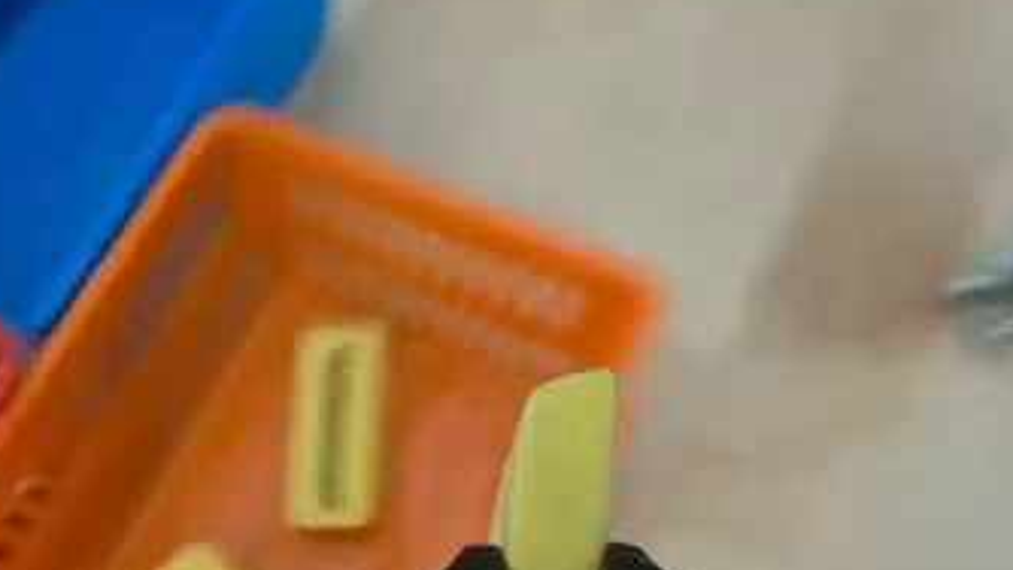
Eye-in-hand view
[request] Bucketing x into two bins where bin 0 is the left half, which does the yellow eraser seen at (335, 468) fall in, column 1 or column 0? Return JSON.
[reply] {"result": "column 0"}
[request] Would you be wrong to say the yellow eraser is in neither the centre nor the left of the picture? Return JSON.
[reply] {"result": "yes"}
